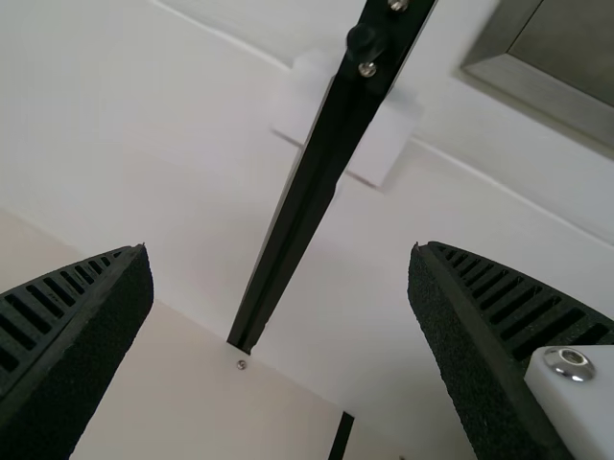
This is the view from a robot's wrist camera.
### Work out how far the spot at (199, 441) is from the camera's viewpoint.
Approximately 45.1 centimeters.

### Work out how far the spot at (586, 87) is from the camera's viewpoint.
Approximately 34.0 centimeters.

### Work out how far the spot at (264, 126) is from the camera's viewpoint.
Approximately 31.8 centimeters.

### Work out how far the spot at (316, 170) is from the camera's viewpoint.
Approximately 31.0 centimeters.

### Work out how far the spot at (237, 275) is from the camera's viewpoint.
Approximately 45.5 centimeters.

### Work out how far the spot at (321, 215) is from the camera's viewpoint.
Approximately 34.2 centimeters.

